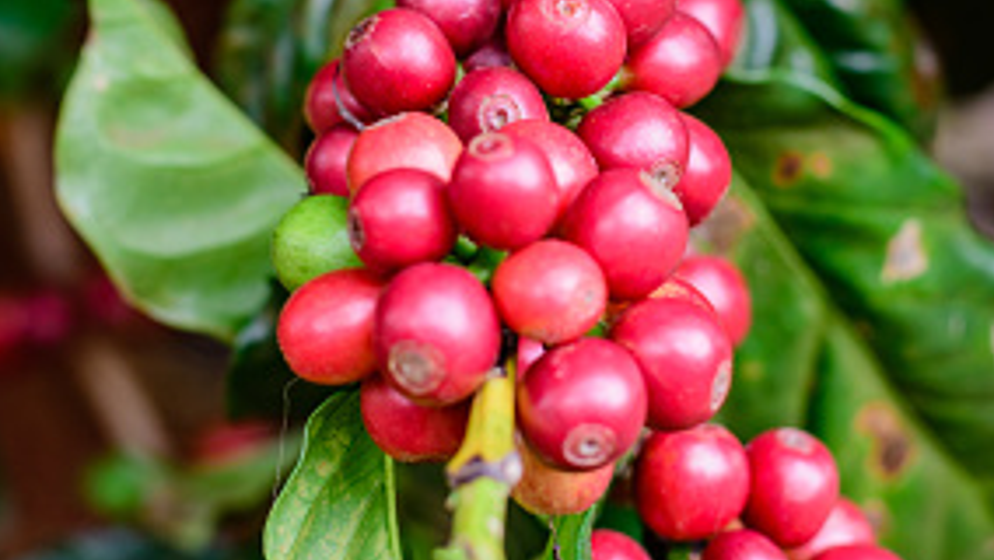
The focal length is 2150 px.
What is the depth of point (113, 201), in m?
0.28
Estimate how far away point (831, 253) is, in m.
0.28
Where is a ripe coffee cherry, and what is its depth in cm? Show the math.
Position in the image: (435, 334)
Opposite edges: (428, 267), (446, 404)
Span in pixels = √((446 - 428)² + (404 - 267)²) = 138 px
Real span ≈ 1.3 cm
Distance = focal length · real span / span in pixels = 2150 · 1.3 / 138 = 20.3 cm
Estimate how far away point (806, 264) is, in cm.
28.1
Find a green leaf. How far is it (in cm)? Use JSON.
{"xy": [904, 355], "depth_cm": 27.9}
